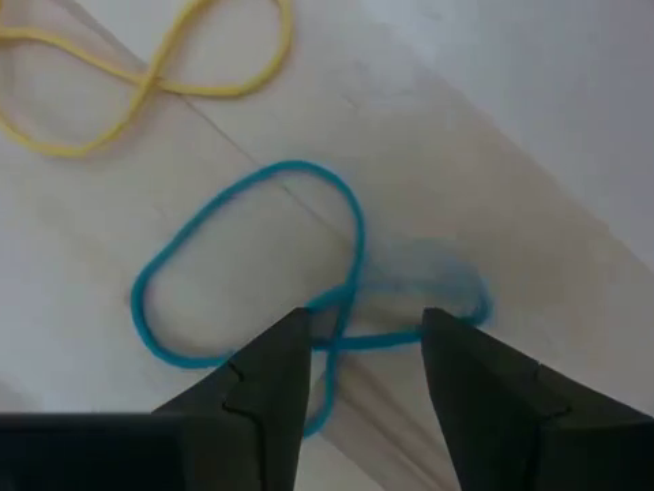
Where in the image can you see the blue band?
[258,278]

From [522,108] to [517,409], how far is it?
0.070 m

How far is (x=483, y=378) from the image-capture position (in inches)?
2.92

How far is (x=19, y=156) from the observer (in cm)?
11.2

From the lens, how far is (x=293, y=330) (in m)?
0.090

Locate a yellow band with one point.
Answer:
(94,82)

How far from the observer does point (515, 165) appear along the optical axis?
4.09 inches

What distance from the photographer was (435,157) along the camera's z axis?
105 millimetres

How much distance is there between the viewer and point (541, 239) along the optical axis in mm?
106

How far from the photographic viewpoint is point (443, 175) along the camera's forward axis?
105 millimetres

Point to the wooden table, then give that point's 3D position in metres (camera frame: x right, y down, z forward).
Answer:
(598,162), at (0.063, -0.019, 0.103)

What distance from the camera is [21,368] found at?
121 mm

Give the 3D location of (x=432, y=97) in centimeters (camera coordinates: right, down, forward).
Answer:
(2.5, -3.4, 10.3)

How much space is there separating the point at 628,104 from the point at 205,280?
0.109m

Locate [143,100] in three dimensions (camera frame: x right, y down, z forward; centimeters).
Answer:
(-4.5, -3.5, 10.8)

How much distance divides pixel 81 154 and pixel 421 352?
99 mm
